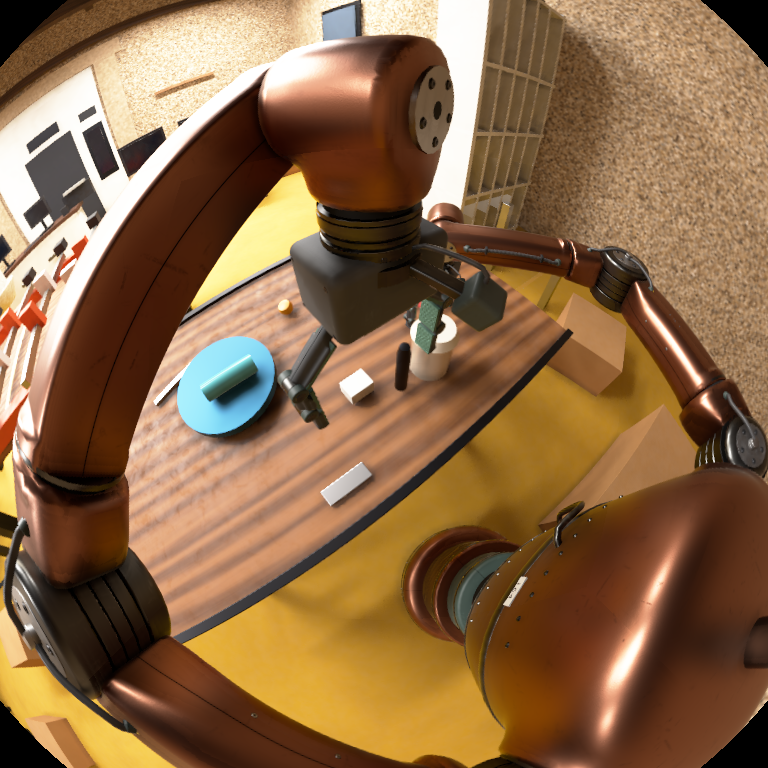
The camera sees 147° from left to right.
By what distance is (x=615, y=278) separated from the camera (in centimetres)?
38.9

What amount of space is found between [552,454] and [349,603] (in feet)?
4.16

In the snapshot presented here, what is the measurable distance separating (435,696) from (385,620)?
1.614 feet

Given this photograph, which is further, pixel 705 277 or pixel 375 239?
pixel 705 277

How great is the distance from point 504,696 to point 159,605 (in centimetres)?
32.5

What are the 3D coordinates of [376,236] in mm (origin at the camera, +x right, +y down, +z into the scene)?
(-4, -77, 144)

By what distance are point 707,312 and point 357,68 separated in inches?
119.11

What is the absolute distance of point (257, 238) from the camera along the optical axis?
2.45 m

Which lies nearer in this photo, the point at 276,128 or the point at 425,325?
the point at 276,128

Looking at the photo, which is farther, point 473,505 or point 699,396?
point 473,505

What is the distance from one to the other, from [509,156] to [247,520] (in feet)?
8.61

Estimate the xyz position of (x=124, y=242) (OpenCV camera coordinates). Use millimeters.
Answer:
(-104, -57, 79)

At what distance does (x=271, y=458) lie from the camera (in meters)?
0.57

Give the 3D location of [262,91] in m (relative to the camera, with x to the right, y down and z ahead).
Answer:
(-0.056, -0.136, 0.083)

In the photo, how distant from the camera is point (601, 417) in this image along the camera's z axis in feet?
5.01

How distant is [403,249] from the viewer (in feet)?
0.52

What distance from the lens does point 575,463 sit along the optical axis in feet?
4.56

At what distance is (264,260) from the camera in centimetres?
225.0

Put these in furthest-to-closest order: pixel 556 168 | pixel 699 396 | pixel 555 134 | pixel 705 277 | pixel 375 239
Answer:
pixel 556 168
pixel 555 134
pixel 705 277
pixel 699 396
pixel 375 239

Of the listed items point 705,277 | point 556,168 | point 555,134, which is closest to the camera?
point 705,277

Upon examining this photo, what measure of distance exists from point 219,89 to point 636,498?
6275 mm

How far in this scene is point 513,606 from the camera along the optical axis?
262 millimetres

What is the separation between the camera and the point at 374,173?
110mm
